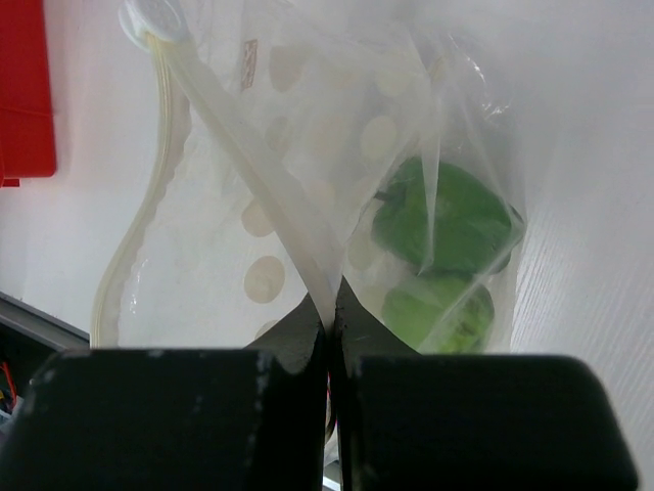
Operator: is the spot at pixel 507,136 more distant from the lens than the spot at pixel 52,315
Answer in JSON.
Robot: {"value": false}
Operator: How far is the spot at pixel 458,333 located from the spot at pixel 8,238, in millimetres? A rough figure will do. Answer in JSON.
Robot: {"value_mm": 491}
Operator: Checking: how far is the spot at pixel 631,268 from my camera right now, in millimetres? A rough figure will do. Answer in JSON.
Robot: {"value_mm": 286}
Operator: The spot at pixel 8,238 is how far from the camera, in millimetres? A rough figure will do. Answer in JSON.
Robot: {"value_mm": 448}
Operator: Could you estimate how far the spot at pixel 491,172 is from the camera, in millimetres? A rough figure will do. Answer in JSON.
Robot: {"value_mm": 300}
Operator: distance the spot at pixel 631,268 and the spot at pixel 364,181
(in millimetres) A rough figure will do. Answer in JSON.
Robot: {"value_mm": 206}
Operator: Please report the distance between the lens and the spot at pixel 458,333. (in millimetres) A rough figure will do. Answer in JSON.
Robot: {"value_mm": 309}
